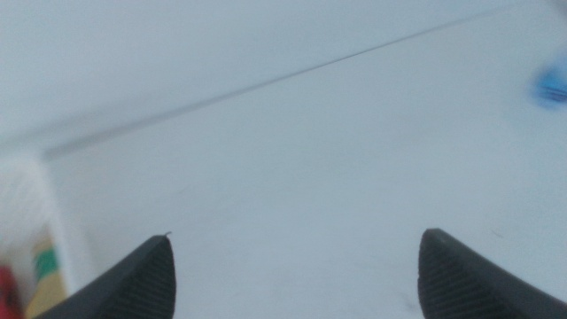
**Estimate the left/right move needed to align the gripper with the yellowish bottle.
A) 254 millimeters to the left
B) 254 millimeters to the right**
A) 254 millimeters to the left

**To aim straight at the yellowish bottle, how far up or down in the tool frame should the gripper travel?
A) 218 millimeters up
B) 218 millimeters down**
B) 218 millimeters down

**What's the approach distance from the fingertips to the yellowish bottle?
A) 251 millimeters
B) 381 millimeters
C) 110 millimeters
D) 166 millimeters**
A) 251 millimeters

